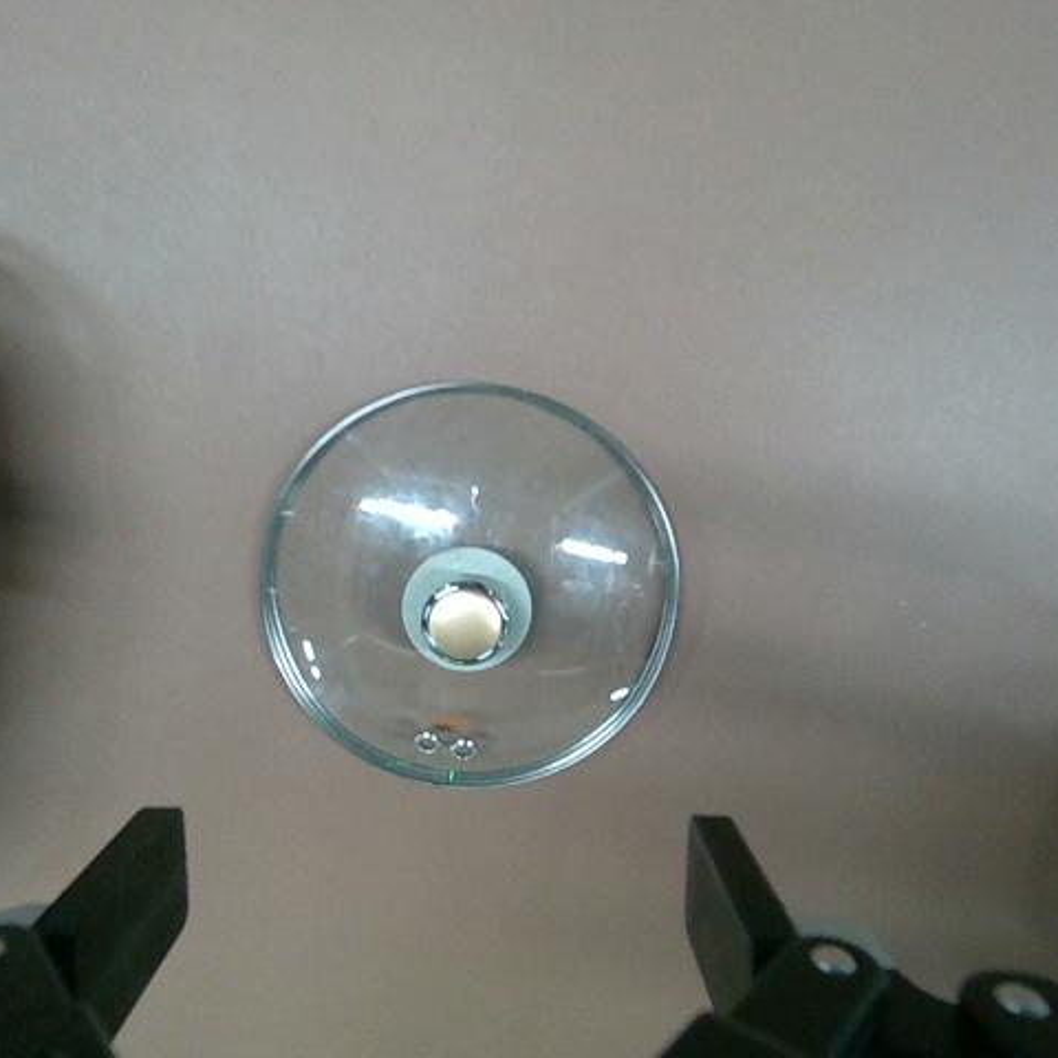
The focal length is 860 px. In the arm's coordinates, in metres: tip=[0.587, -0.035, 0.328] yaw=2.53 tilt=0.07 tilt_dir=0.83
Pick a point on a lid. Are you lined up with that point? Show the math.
Lid: pixel (470, 585)
Going straight down, the gripper lands at: (477, 568)
Offset right in the picture: about -0.003 m
Offset up in the picture: about -0.006 m
Picture right, in the arm's axes = (cos(yaw), sin(yaw)) = (cos(2.53), sin(2.53)) = (-0.819, 0.574)
Picture up, in the arm's axes = (-sin(yaw), cos(yaw)) = (-0.574, -0.819)
Move = offset right * picture right + offset up * picture up = -0.003 * (-0.819, 0.574) + (-0.006) * (-0.574, -0.819) = (0.006, 0.003) m
New position = tip + move = (0.587, -0.035) + (0.006, 0.003) = (0.593, -0.032) m
Length of the move = sqrt(0.006^2 + 0.003^2) = 0.007 m
Lined up (within 0.02 m)? 0.007 < 0.02, so yes
